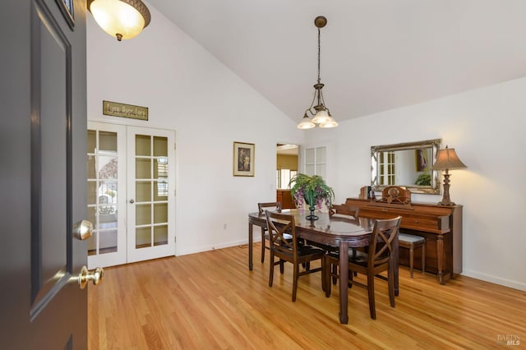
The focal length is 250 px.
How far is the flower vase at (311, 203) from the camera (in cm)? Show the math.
Opposite edges: (309, 190), (312, 221)
Physical size ≈ 35.2 cm
Apparent size = sqrt((312 - 309)^2 + (221 - 190)^2) = 31 px
Distance from the camera = focal length * physical size / apparent size = 250 * 35.2 / 31 = 283.9 cm
